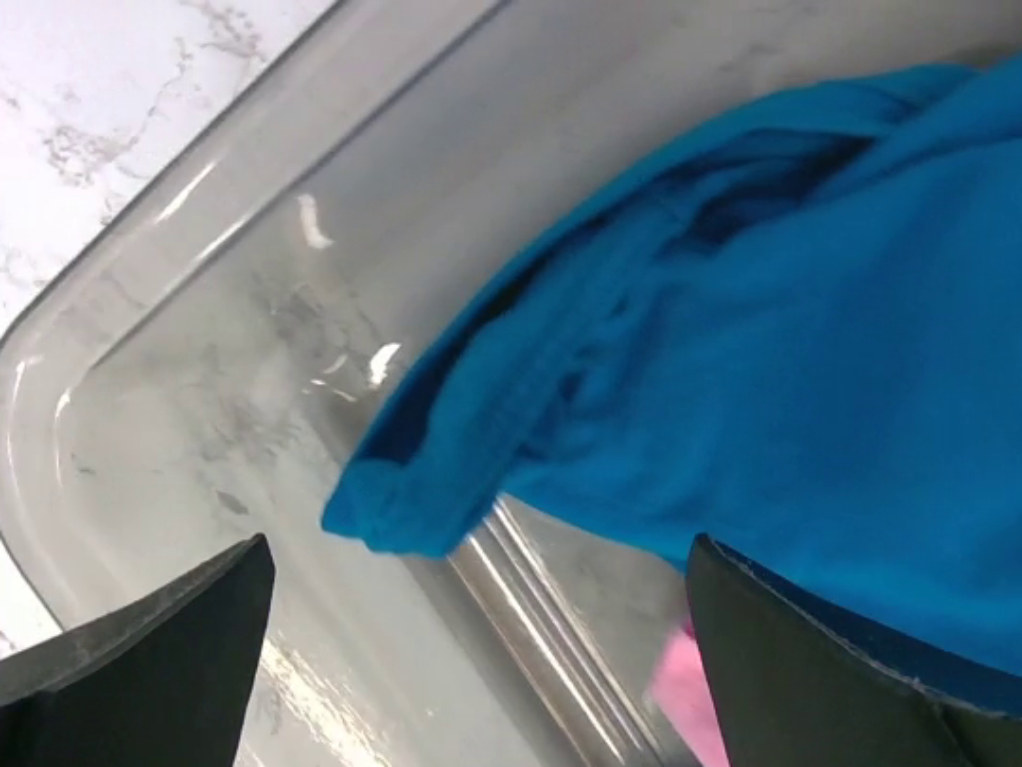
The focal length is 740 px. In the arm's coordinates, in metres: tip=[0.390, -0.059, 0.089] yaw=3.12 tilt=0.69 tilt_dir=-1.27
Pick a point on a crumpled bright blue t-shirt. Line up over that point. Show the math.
Crumpled bright blue t-shirt: pixel (793, 360)
Going straight down, the gripper lands at: (532, 485)
Gap right in the image ≈ 0.063 m
Gap up in the image ≈ 0.036 m
Image right, in the arm's axes = (cos(yaw), sin(yaw)) = (cos(3.12), sin(3.12)) = (-1.000, 0.022)
Image up, in the arm's axes = (-sin(yaw), cos(yaw)) = (-0.022, -1.000)
Move = gap right * image right + gap up * image up = 0.063 * (-1.000, 0.022) + 0.036 * (-0.022, -1.000) = (-0.064, -0.035) m
Target = tip + move = (0.390, -0.059) + (-0.064, -0.035) = (0.326, -0.094) m
Length of the move = sqrt((-0.064)^2 + (-0.035)^2) = 0.073 m
Lined up before moving (within 0.02 m)? 0.073 >= 0.02, so no
